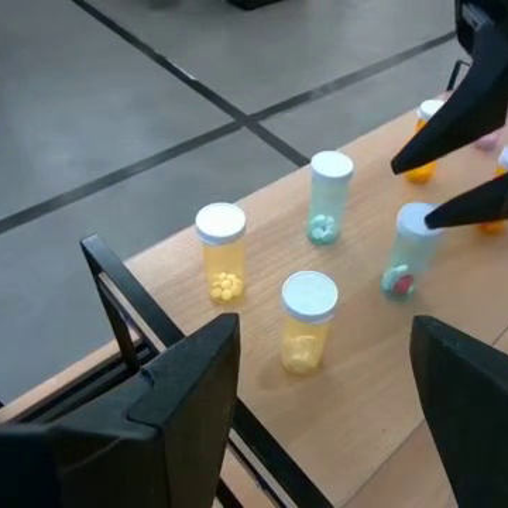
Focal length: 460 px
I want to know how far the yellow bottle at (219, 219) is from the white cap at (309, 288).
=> 64 mm
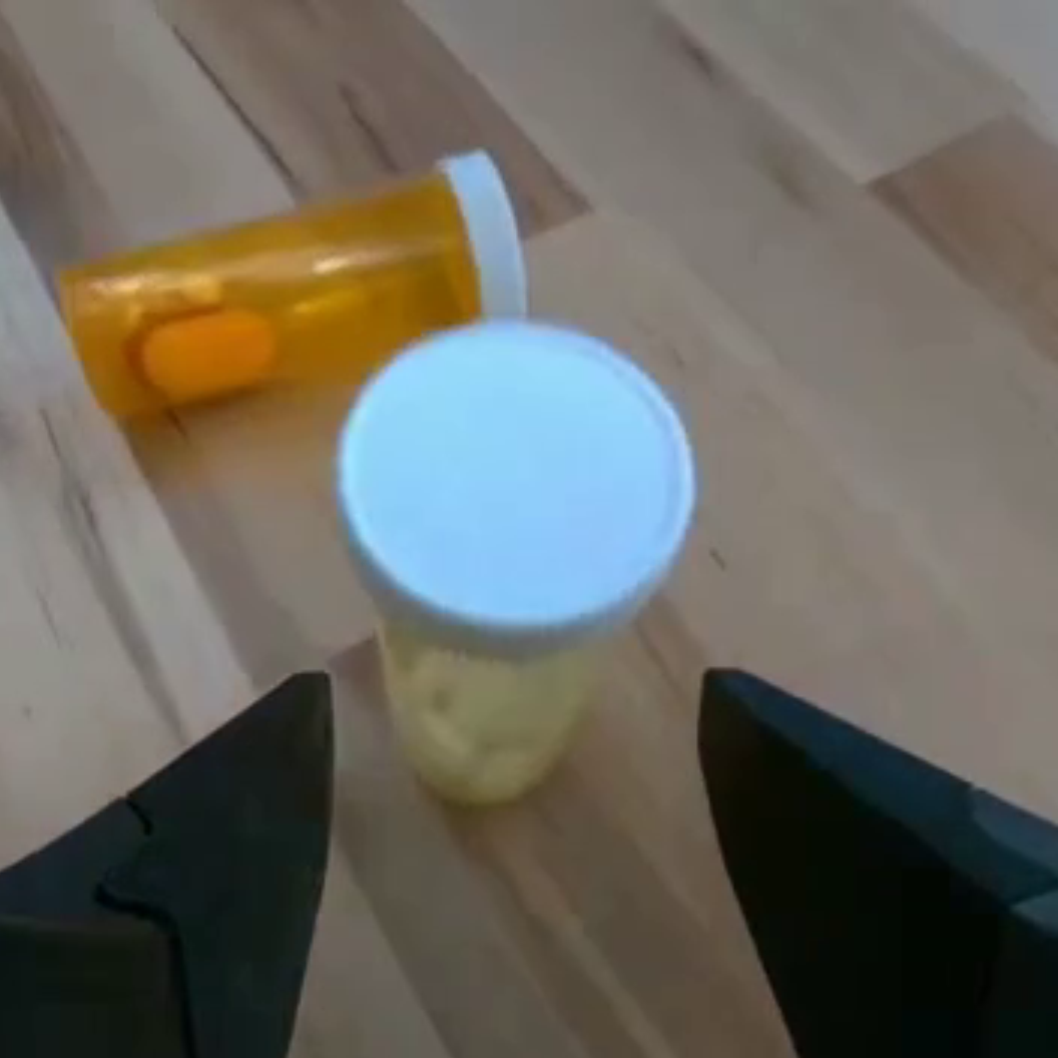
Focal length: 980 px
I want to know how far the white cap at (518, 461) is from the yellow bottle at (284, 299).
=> 80 mm
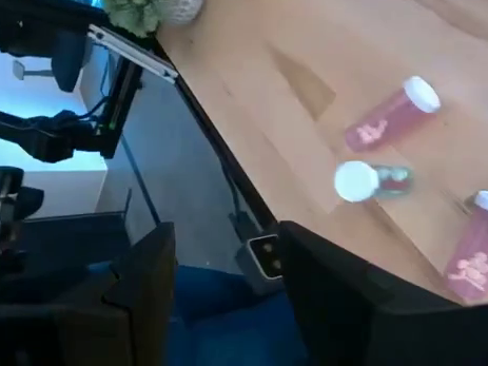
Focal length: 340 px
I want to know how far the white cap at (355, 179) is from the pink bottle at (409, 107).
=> 77 mm
